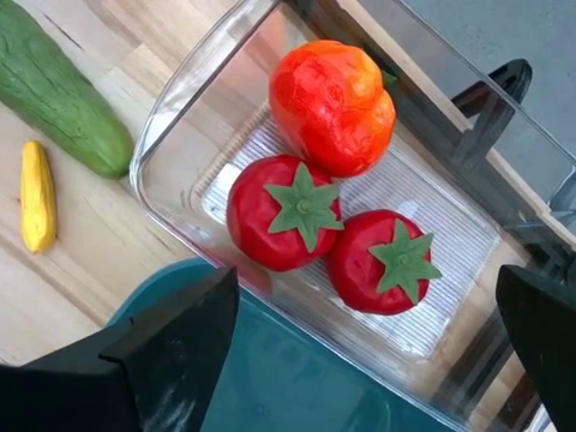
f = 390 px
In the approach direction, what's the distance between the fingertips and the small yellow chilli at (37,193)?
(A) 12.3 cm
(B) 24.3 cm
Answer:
(A)
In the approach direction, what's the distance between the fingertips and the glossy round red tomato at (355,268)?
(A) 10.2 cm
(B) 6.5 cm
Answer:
(A)
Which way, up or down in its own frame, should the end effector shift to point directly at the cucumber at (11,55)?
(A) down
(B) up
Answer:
(B)
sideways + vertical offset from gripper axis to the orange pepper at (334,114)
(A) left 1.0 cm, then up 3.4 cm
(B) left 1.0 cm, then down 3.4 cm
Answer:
(A)
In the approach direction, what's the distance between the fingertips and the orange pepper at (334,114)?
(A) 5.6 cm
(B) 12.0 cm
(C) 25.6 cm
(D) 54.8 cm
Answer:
(B)
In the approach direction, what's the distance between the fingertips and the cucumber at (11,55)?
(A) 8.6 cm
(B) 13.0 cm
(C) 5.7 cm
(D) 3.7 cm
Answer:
(B)
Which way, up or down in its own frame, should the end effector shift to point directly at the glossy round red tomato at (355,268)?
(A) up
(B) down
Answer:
(B)
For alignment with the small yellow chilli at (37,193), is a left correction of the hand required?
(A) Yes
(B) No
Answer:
(A)
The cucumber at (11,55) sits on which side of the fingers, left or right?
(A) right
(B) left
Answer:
(B)
